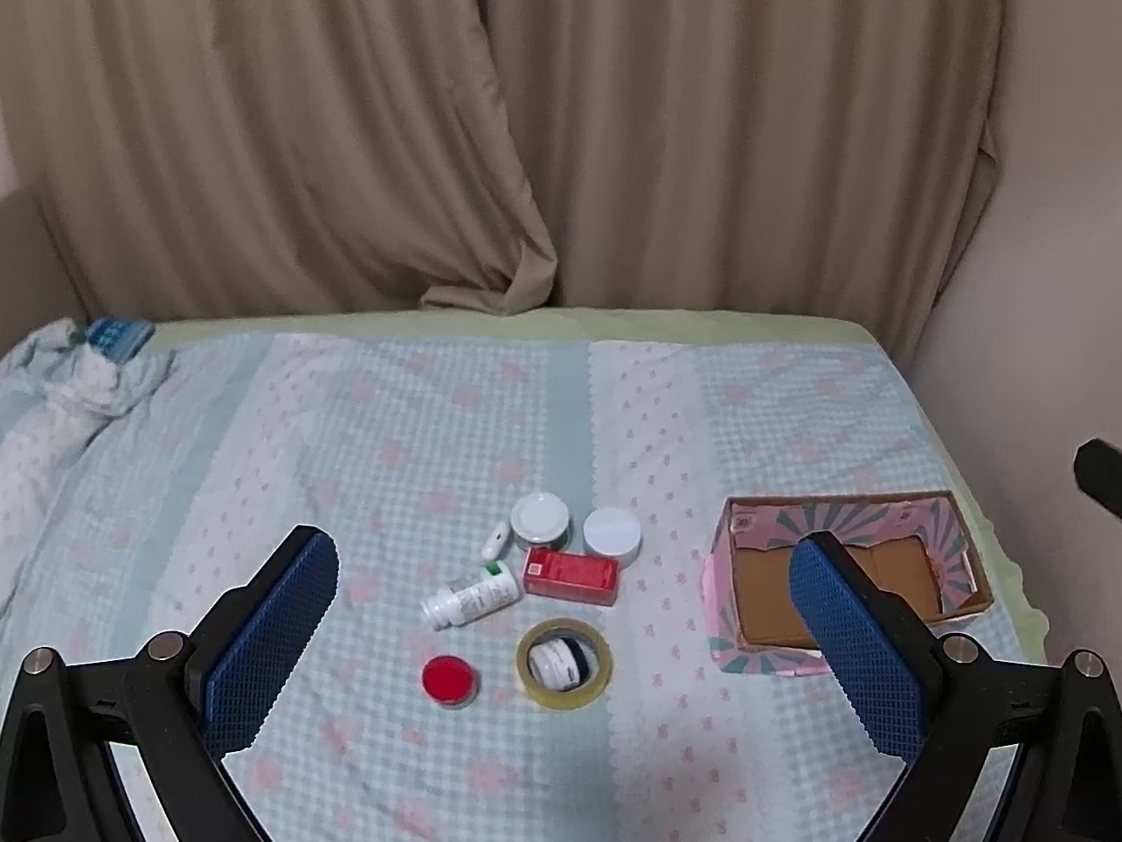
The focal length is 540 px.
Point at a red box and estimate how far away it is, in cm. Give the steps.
Location: (571, 576)
Edge pixels: (524, 569), (618, 582)
Apparent size = sqrt((618 - 524)^2 + (582 - 569)^2) = 95 px
True size ≈ 10.2 cm
Depth = focal length * true size / apparent size = 540 * 10.2 / 95 = 58.0 cm
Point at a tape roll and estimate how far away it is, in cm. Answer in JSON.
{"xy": [564, 664], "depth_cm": 46.8}
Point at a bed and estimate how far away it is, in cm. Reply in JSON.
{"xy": [409, 790], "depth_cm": 38.9}
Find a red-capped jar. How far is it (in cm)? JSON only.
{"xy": [450, 678], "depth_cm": 45.9}
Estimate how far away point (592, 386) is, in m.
0.820
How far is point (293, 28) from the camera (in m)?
0.641
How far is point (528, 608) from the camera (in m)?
0.558
